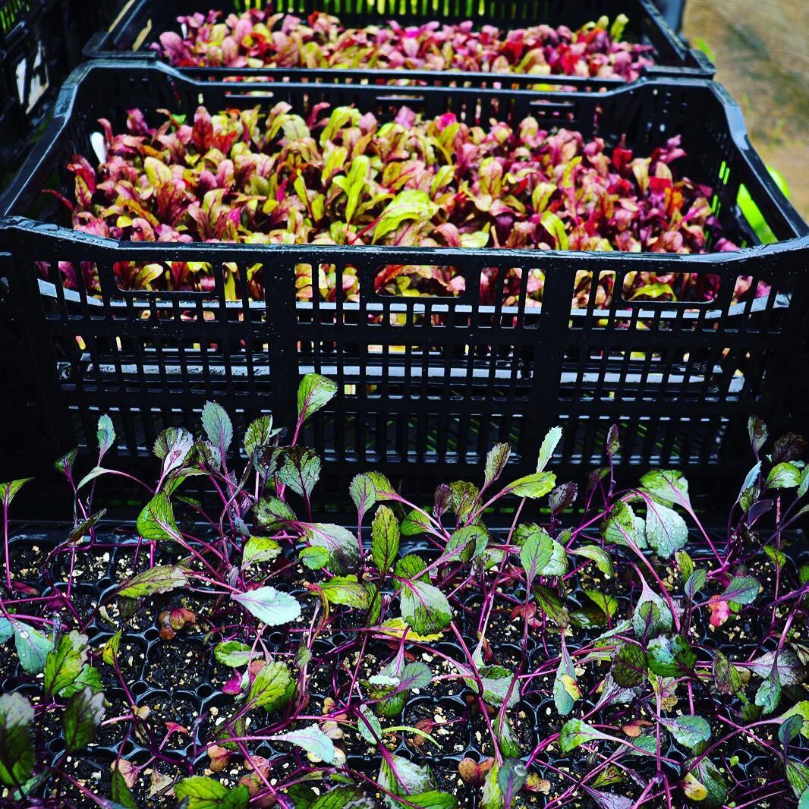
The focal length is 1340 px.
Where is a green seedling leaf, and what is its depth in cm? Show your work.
Location: (565, 683)
Edge pixels: (563, 632), (565, 714)
Size in the image = √((565 - 563)² + (714 - 632)²) = 82 px
True size ≈ 4.0 cm
Depth = focal length × true size / size in the image = 1340 × 4.0 / 82 = 65.4 cm
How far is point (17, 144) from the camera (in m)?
0.885
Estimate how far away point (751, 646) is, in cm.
70.6
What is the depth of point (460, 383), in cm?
72.9
